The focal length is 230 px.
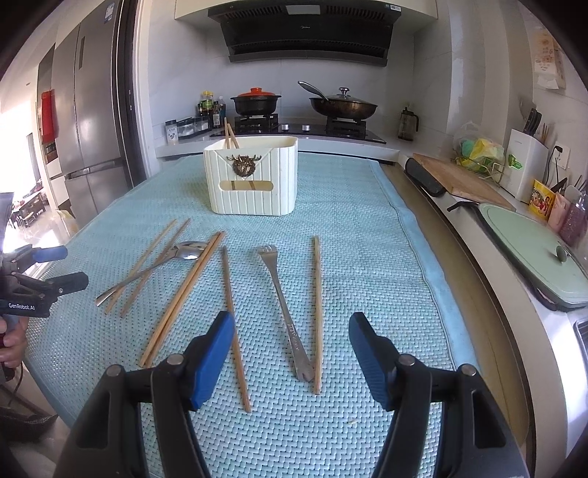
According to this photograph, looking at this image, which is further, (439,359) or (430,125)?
(430,125)

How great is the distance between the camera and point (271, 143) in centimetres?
42.7

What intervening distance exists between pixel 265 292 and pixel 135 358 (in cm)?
16.9

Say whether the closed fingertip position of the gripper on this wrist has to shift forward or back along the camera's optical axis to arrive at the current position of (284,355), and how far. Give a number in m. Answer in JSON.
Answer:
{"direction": "forward", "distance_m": 0.068}

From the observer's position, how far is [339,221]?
0.395 metres

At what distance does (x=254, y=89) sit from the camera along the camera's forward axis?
34.32 inches

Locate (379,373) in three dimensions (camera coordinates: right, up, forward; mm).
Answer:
(33, -43, 69)

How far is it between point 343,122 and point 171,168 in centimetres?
74.6

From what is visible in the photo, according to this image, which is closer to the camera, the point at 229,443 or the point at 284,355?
the point at 229,443

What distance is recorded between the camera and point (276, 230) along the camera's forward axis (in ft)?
1.183

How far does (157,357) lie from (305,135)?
869 millimetres

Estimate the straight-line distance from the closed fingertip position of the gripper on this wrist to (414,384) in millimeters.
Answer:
82

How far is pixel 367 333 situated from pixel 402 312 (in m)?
0.174

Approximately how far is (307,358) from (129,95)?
1.099 metres

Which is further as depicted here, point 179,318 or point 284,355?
point 179,318

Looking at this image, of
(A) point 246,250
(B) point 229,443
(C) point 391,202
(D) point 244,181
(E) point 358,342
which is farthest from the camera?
(C) point 391,202

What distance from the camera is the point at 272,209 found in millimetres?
392

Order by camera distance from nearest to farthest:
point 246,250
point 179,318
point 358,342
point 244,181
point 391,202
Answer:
point 358,342 → point 179,318 → point 246,250 → point 244,181 → point 391,202

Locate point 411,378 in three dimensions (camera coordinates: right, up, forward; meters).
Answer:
(0.042, -0.043, 0.061)

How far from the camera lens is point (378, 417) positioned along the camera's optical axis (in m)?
0.144

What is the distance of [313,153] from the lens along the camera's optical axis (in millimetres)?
743

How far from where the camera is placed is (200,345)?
0.271 feet

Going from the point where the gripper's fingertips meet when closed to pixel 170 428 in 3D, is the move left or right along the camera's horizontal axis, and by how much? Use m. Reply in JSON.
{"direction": "left", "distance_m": 0.034}

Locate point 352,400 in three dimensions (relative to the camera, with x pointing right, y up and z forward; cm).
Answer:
(5.3, -12.5, 16.0)

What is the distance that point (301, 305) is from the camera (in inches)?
9.74

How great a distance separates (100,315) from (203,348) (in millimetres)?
254

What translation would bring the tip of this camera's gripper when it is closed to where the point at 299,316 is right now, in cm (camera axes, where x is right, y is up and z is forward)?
(0.8, -3.0, 10.6)
